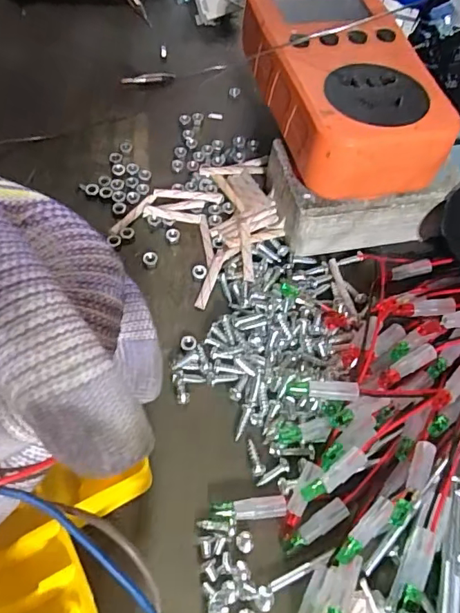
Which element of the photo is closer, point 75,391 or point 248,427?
point 75,391

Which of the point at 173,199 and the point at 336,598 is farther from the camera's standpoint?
the point at 173,199

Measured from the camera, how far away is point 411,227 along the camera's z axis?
233mm

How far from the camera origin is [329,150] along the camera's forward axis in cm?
18.6

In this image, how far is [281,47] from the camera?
0.21 m

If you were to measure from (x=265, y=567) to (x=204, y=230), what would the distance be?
0.15 metres

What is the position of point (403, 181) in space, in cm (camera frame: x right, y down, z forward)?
(7.1, -5.1, 20.2)

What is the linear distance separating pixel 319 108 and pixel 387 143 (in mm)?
30

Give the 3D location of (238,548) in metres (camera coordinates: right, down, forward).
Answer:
(0.003, 0.085, 0.176)

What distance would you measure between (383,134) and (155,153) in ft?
0.43

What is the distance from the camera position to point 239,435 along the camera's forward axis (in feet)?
0.64

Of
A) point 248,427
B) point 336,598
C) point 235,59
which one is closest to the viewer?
point 336,598

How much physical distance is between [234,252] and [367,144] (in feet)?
0.25

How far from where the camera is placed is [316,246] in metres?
0.23

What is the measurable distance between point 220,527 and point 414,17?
11.76 inches

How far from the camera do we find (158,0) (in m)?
0.34

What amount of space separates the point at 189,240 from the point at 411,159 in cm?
10.4

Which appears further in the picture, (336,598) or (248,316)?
(248,316)

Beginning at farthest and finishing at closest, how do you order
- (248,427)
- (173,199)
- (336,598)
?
(173,199) → (248,427) → (336,598)

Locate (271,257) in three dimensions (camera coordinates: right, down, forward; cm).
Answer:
(2.0, -2.3, 23.4)

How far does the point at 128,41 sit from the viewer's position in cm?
31.0

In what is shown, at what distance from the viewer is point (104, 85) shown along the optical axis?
0.32 m

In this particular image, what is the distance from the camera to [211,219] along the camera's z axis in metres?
0.24
